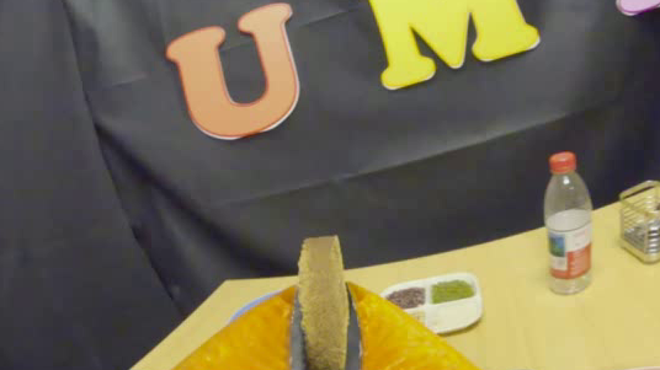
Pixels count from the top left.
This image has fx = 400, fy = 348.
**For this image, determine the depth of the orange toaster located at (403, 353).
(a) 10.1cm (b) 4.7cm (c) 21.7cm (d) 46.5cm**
a

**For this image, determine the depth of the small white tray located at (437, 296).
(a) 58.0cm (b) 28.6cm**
a

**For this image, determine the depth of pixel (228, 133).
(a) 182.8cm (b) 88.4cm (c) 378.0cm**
b

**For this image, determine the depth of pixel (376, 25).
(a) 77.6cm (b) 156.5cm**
a

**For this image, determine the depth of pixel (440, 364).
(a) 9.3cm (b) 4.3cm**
a

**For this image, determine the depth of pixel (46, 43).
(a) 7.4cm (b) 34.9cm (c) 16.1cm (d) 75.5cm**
d

